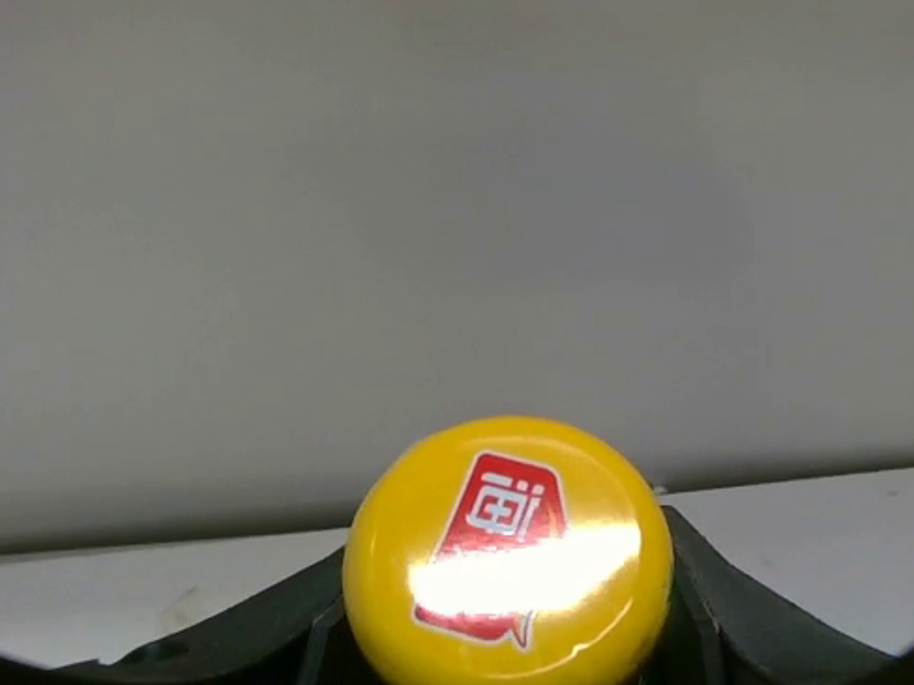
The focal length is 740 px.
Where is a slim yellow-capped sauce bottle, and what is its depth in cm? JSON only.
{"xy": [506, 579], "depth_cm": 8.0}
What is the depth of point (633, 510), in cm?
8.7
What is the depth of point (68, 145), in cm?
29.8
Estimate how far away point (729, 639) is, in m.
0.079
